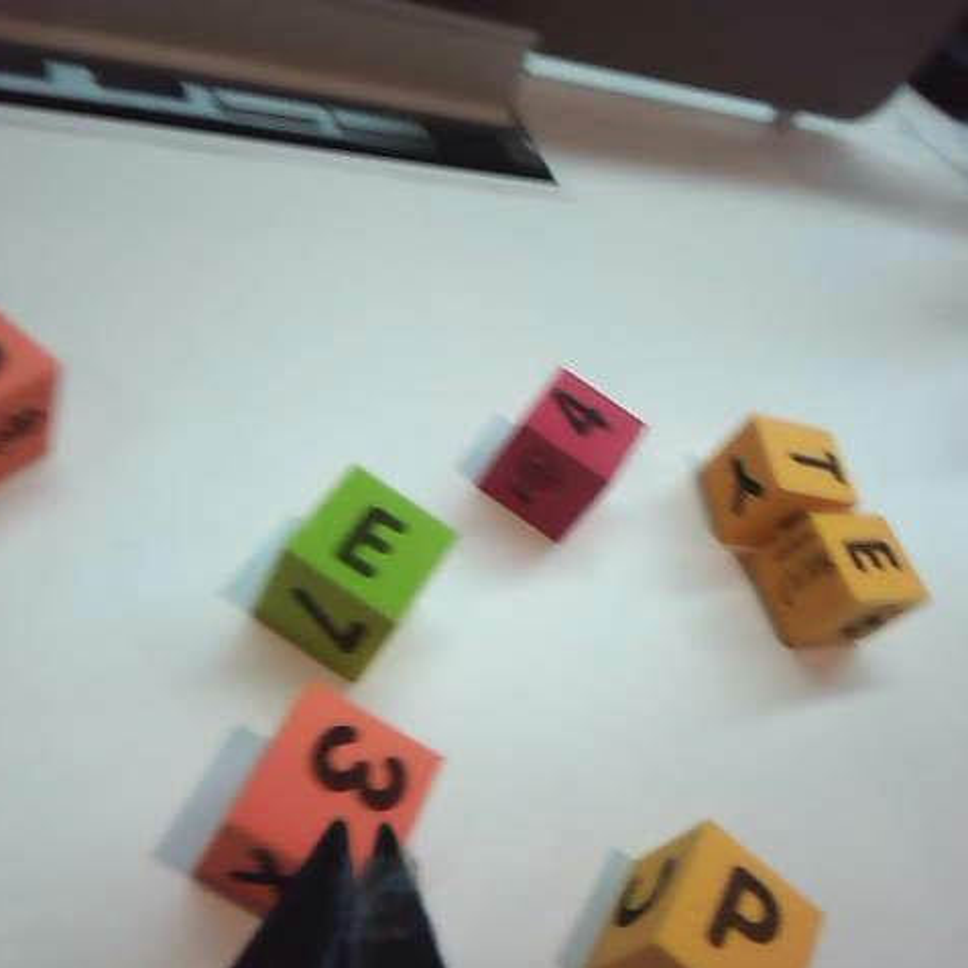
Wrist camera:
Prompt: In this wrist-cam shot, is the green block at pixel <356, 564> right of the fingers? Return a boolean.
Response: false

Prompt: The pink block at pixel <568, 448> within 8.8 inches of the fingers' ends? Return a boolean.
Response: false

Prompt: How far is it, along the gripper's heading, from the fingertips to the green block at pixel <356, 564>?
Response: 8.3 inches

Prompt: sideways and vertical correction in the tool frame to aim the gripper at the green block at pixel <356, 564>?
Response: left: 1.0 inches, then down: 4.1 inches

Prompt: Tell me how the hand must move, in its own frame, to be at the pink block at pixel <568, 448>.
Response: right: 2.3 inches, then down: 4.0 inches, then forward: 11.9 inches

